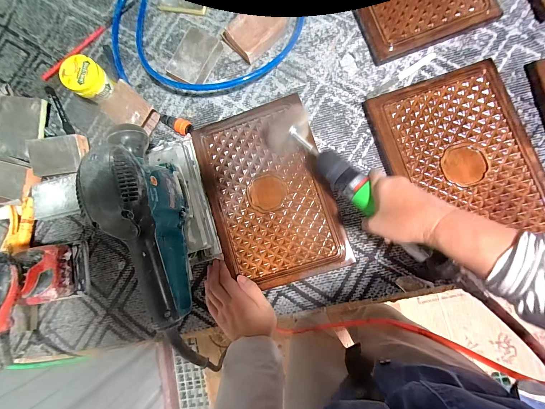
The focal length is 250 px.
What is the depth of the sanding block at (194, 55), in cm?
47.0
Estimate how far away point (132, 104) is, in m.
0.45
